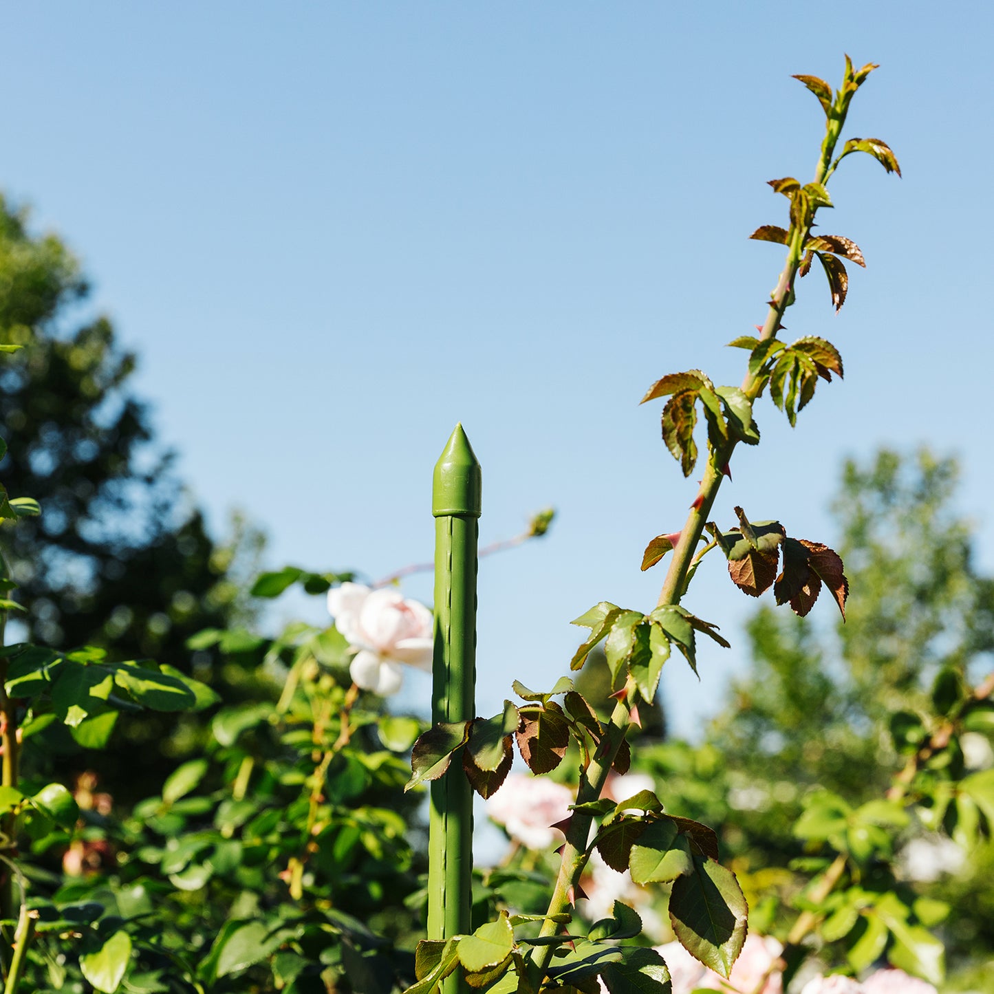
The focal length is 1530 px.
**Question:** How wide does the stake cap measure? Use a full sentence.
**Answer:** A gripper closing on the stake cap needs an opening of about 18 millimeters.

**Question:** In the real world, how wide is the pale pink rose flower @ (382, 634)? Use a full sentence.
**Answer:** In reality, the pale pink rose flower @ (382, 634) is 55 millimeters wide.

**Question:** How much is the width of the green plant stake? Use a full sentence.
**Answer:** The green plant stake has a width of 15 millimeters.

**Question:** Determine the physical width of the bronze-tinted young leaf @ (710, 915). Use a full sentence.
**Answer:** The bronze-tinted young leaf @ (710, 915) is roughly 25 millimeters across.

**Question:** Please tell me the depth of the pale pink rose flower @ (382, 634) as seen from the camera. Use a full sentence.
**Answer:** From the lens, the pale pink rose flower @ (382, 634) is about 736 millimeters away.

